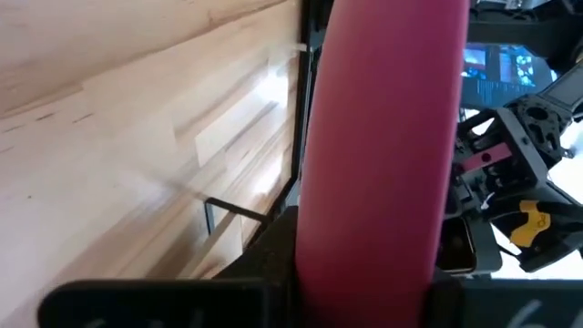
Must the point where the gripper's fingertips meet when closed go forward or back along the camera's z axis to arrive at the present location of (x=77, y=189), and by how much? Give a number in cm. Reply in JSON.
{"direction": "forward", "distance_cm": 8.6}

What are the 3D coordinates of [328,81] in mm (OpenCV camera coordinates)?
(8, -19, 66)

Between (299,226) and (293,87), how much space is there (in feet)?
1.695

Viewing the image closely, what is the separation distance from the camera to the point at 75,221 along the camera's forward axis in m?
0.200

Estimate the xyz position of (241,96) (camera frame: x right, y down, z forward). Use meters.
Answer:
(-0.064, -0.088, 0.378)

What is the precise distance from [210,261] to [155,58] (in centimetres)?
20.2

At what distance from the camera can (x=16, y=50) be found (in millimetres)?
144

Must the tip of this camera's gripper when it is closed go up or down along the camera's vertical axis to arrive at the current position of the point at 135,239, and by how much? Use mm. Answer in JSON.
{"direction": "down", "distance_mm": 47}

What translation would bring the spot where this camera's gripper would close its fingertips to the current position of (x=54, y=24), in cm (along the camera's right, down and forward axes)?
(-13.7, -9.3, 4.7)

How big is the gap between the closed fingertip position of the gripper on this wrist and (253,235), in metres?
0.485

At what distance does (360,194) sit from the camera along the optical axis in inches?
2.37

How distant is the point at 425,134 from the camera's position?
0.190ft

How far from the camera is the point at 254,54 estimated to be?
380 millimetres

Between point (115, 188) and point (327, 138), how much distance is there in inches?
8.49

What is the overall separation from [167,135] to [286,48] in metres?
0.283

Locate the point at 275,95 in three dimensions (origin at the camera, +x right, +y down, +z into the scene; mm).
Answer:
(-27, -113, 482)

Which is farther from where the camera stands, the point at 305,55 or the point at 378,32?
the point at 305,55

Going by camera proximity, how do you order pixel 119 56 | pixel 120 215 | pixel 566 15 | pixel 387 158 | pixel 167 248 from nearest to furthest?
pixel 387 158 → pixel 119 56 → pixel 120 215 → pixel 167 248 → pixel 566 15

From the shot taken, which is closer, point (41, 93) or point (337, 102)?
point (337, 102)

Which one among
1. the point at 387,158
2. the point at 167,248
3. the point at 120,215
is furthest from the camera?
the point at 167,248

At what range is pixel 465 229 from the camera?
258 millimetres

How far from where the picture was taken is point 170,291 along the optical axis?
0.035 metres

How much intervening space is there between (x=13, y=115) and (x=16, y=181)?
3.6cm

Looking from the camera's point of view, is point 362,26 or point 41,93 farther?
point 41,93

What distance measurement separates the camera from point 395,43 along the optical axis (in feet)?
0.189

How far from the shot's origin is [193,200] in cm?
33.6
